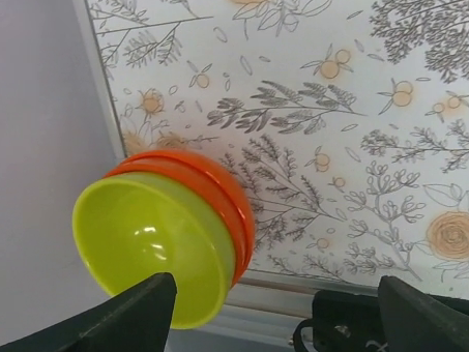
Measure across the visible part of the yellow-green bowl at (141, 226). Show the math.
Physical size: about 10.7 cm
Edges: (77, 202), (230, 283)
Size in the image = sqrt((230 - 77)^2 + (283 - 202)^2) = 173 px
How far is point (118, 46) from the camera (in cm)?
28.6
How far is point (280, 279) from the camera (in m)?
0.356
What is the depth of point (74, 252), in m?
0.358
